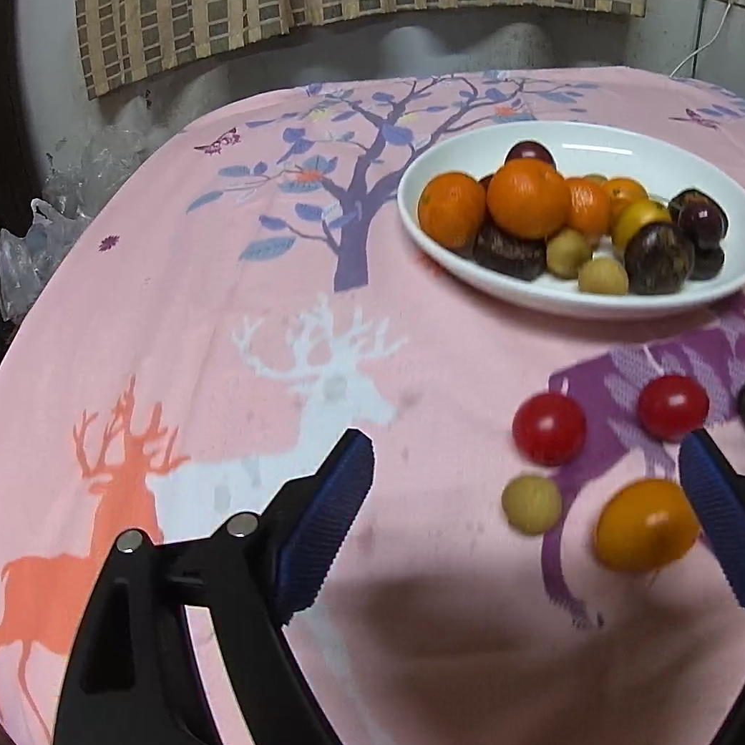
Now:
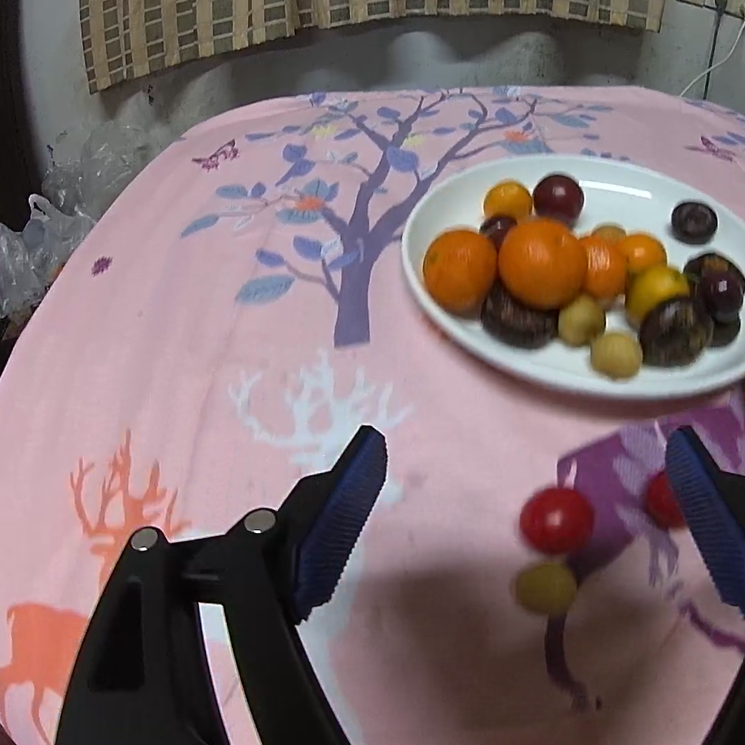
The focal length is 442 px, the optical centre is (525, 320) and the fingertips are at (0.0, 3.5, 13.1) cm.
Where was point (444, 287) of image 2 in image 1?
[438, 224]
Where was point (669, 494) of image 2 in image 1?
[661, 403]
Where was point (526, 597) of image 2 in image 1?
[520, 512]
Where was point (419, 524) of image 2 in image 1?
[413, 439]
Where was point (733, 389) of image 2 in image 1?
[722, 314]
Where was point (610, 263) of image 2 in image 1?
[593, 199]
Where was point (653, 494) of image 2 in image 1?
[645, 404]
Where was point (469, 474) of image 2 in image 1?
[463, 392]
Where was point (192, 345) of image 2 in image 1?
[196, 300]
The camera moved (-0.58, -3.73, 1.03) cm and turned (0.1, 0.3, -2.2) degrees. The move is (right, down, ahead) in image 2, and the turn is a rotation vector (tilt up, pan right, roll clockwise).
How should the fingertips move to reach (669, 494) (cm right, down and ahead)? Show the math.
In image 1: (661, 403)
Lens distortion: too large to triangulate
Depth: about 17.0 cm
Right of the camera: about 6.1 cm
Down from the camera: about 7.4 cm
From the fingertips = (right, down, depth) - fingertips = (6.1, 7.4, 17.0) - (0.0, 3.5, 13.1) = (6.1, 3.9, 3.9) cm
Between the fingers? no
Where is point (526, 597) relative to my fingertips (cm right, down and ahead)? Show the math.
In image 1: (520, 512)
Lens distortion: too large to triangulate
Depth: about 14.3 cm
Right of the camera: about 0.0 cm
Down from the camera: about 10.5 cm
From the fingertips = (right, down, depth) - fingertips = (0.0, 10.5, 14.3) - (0.0, 3.5, 13.1) = (0.0, 7.0, 1.2) cm
Between the fingers? no
